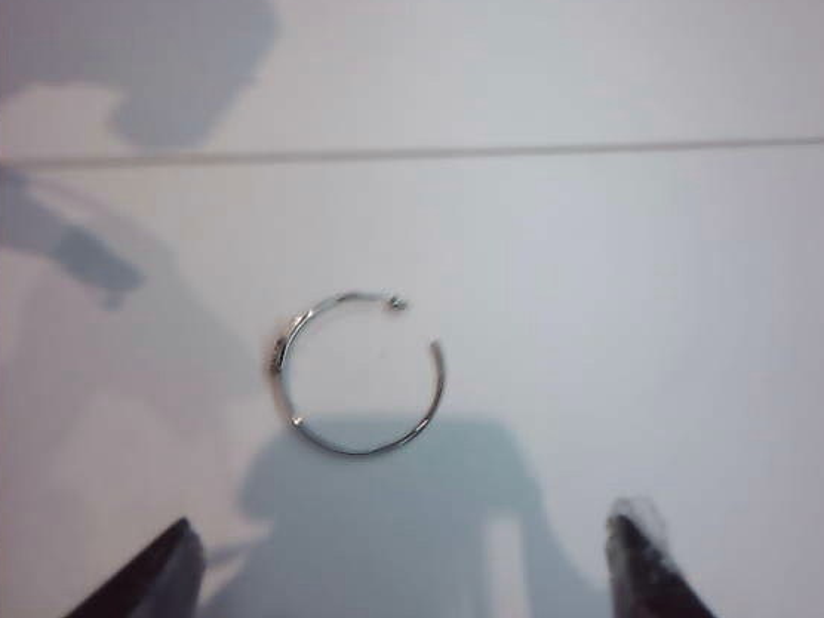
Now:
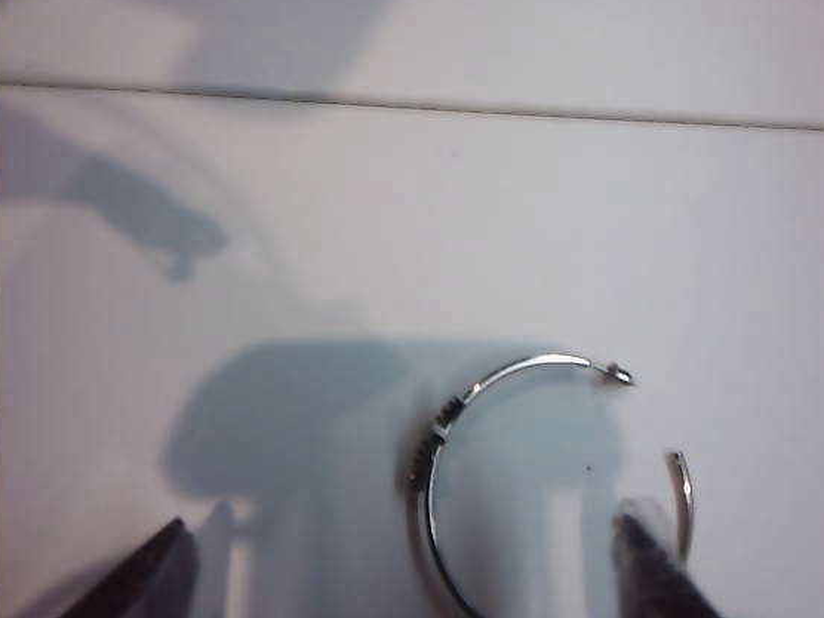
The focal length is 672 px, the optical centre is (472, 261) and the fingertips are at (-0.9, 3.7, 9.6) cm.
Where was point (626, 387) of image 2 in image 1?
[402, 310]
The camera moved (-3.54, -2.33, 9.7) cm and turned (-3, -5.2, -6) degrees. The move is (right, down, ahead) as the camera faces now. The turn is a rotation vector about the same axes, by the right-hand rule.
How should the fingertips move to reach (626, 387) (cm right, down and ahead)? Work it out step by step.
Match in image 1: (402, 310)
Lens distortion: small
With the camera's turn undone = (402, 310) rotated by (3, 5.2, 6) degrees = (460, 270)
Parallax in x = 460 - 626 = -166 px
Pixels from centre = 460 - 472 = -12 px
Depth = (focal length · move right - pixels from centre · move ahead) / parallax = (672 · (-3.54) - (-12) · 9.7) / (-166) = (-2378.88 - (-116.4)) / (-166) = -2262.48 / (-166) = 13.6 cm
Right of the camera = (x - centre x) · depth / focal length = (626 - 472) · 13.6 / 672 = 3.1 cm
Down from the camera = (y - centre y) · depth / focal length = (387 - 261) · 13.6 / 672 = 2.5 cm
Offset = (right, down, depth) - fingertips = (3.1, 2.5, 13.6) - (-0.9, 3.7, 9.6) = (4.0, -1.2, 4.0) cm
Would closing now pinch that exact spot? no
